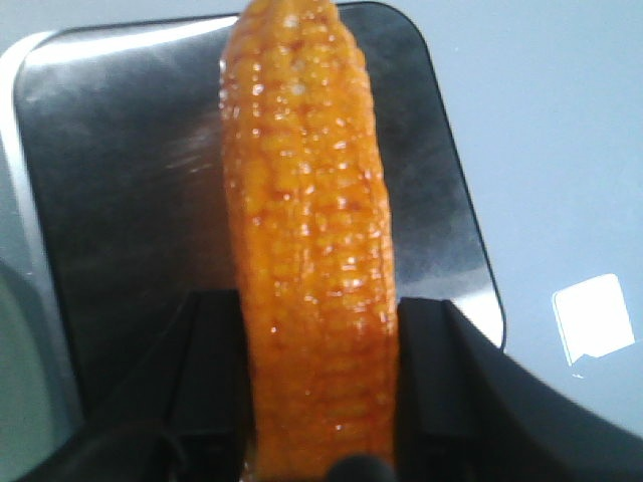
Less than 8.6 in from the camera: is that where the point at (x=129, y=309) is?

Yes.

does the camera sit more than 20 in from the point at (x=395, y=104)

No.

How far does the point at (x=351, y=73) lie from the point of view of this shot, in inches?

4.2 in.

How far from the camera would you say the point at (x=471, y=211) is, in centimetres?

18.1 cm.

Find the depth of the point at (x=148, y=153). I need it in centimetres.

14.3 cm.

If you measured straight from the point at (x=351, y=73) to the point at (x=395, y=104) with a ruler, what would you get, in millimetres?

72 mm.

